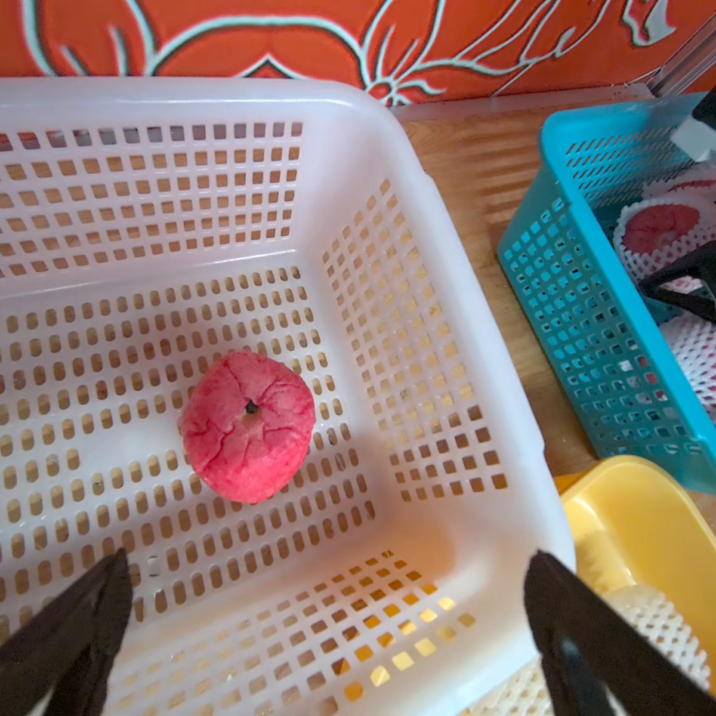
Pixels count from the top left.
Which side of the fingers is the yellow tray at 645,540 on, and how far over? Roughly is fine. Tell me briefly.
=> It comes to 21 centimetres to the right.
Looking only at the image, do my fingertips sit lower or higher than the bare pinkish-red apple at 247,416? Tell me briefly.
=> The fingertips are lower in the image.
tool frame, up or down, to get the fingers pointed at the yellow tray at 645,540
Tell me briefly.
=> Move down.
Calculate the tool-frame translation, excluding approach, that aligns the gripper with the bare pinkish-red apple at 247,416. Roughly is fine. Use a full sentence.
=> It's 4 centimetres to the left and 2 centimetres down in the gripper's frame.
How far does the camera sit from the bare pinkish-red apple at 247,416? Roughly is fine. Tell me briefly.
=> It's roughly 18 centimetres from the lens.
